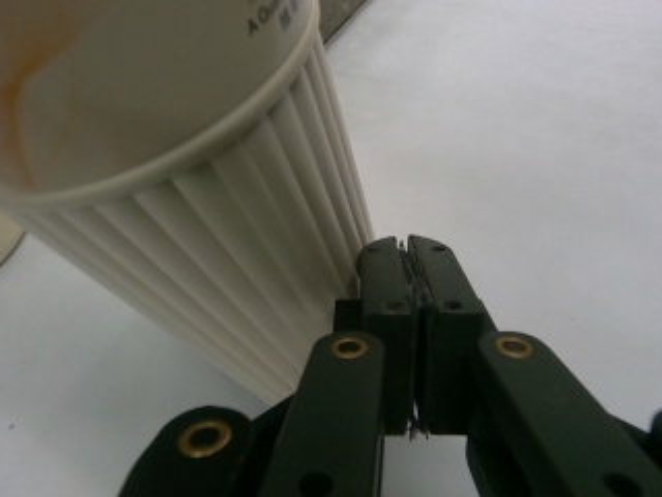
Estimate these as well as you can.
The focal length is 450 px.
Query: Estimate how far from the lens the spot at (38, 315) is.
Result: 196 millimeters
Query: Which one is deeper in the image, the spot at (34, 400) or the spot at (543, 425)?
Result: The spot at (34, 400)
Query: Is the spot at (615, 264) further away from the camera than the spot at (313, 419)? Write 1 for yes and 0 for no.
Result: 1
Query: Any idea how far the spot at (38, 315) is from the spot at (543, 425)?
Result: 206 millimeters
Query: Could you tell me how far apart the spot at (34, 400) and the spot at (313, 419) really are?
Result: 164 millimeters
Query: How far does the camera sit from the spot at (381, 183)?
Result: 191 millimeters
